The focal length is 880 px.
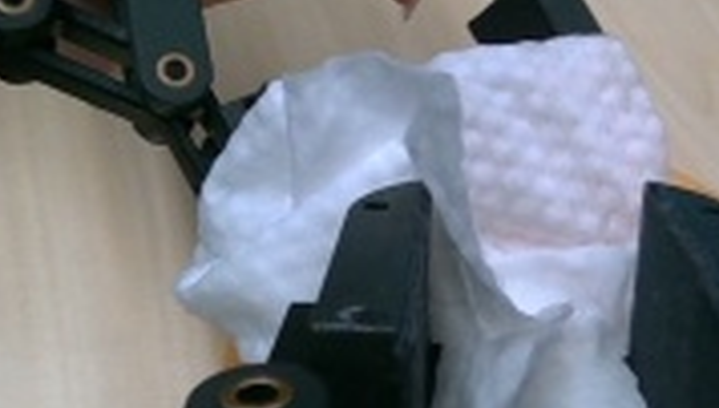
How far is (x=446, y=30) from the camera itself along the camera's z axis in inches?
11.80

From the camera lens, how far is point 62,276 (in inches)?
9.20

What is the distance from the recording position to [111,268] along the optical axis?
0.775ft

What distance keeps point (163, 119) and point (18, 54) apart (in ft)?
0.069

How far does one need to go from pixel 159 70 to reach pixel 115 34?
0.014 meters

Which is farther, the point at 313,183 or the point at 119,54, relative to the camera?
the point at 119,54

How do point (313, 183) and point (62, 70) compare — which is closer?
point (313, 183)

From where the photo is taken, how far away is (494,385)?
0.091 metres

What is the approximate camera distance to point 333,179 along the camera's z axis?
10.5 cm

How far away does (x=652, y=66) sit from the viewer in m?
0.295

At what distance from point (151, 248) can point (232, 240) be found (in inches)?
5.62

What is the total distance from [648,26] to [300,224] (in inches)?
9.69

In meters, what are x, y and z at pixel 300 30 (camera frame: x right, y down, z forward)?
(-0.019, -0.058, 0.294)

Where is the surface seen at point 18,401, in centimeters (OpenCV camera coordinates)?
(-7.8, 4.6, 21.3)

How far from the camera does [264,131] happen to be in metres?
0.102

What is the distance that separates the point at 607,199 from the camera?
110mm

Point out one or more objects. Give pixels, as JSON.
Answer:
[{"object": "white wet wipe", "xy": [543, 292]}]
